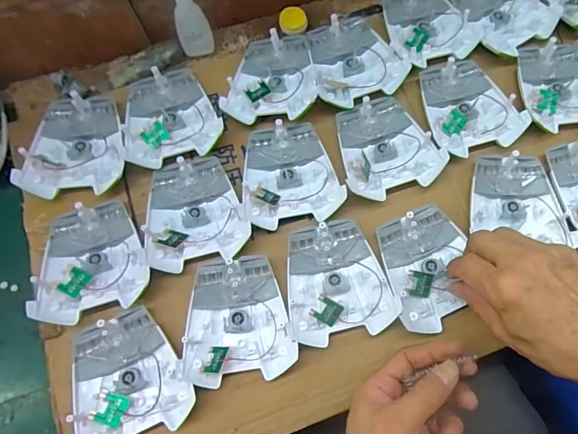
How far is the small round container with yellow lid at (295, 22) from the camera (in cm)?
46.5
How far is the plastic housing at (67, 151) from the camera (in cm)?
40.3
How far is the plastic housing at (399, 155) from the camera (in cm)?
40.7
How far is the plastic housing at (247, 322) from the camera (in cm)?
35.9
